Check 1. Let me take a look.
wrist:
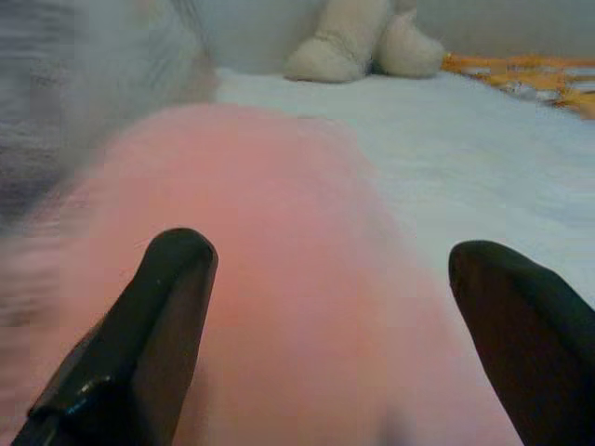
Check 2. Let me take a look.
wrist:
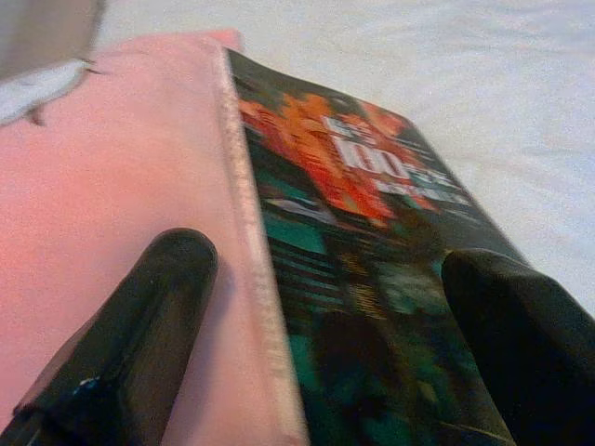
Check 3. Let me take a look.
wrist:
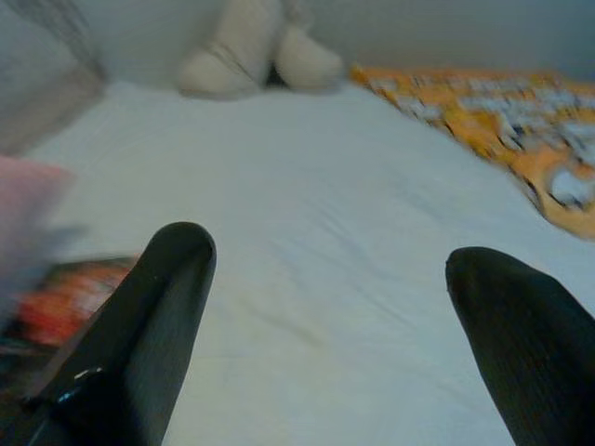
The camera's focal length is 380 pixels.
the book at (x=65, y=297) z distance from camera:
34 cm
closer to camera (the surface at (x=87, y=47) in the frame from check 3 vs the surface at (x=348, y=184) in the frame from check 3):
the surface at (x=348, y=184) in the frame from check 3
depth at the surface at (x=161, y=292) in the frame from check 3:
7 cm
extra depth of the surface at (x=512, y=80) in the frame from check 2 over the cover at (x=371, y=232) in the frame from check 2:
12 cm
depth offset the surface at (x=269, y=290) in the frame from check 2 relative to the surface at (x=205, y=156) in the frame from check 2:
-3 cm
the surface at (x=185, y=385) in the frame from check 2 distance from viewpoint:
9 cm
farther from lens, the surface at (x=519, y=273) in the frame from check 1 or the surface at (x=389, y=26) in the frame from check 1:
the surface at (x=389, y=26) in the frame from check 1
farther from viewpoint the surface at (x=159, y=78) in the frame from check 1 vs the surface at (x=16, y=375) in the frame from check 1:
the surface at (x=159, y=78) in the frame from check 1
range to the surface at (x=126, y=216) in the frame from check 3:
49 cm
